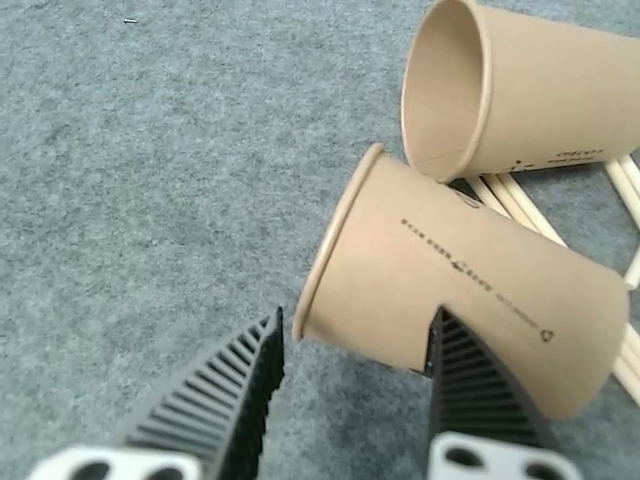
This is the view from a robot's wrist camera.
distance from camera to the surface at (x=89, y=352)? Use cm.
17.7cm
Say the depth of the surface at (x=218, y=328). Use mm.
180mm
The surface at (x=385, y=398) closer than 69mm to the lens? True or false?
false
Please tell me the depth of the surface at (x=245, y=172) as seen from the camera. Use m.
0.218m
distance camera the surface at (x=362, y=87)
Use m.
0.243m
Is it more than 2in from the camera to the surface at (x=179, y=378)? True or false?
true
